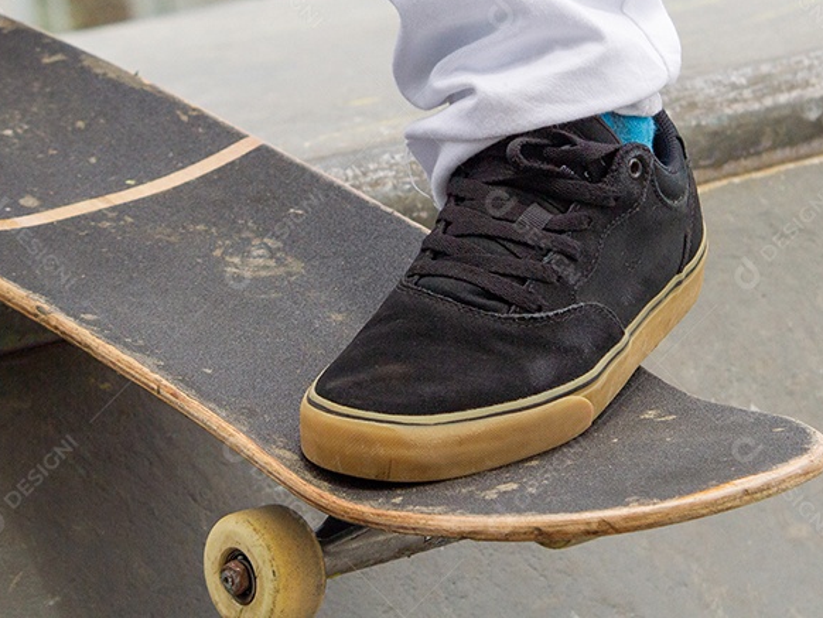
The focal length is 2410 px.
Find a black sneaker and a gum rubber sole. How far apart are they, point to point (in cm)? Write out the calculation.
Black sneaker: pixel (518, 309), depth: about 119.4 cm
Gum rubber sole: pixel (488, 426), depth: about 116.0 cm
Offset across the image: about 5.6 cm
Depth offset = 119.4 - 116.0 = 3.4 cm
Distance = sqrt(offset across the image^2 + depth offset^2) = sqrt(5.6^2 + 3.4^2) = 6.6 cm
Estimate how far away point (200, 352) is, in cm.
126.2
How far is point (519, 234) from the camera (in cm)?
121.2
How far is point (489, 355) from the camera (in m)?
1.176
